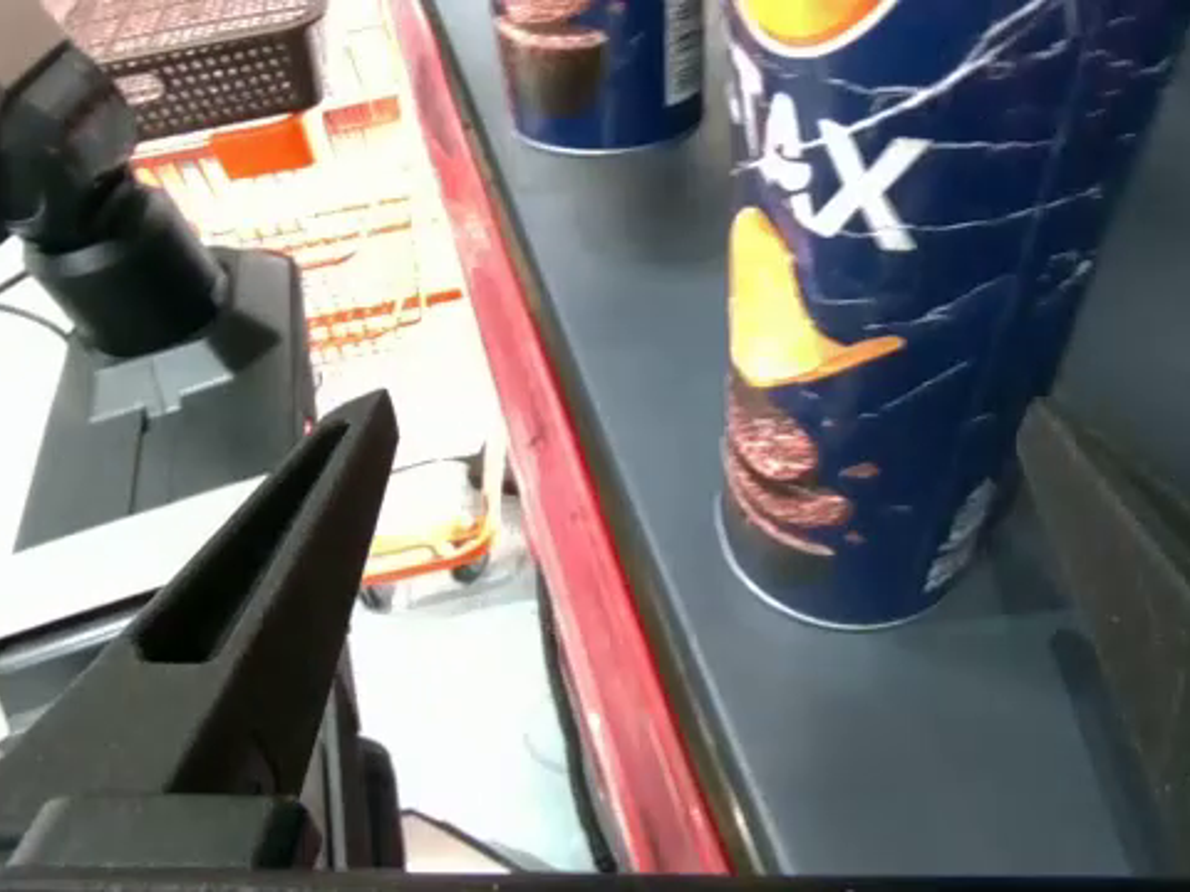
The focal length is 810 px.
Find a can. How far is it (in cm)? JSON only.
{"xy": [601, 58], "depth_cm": 26.2}
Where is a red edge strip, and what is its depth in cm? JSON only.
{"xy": [628, 719], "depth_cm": 20.1}
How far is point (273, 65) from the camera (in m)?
0.628
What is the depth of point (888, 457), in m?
0.150
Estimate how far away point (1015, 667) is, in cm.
19.3
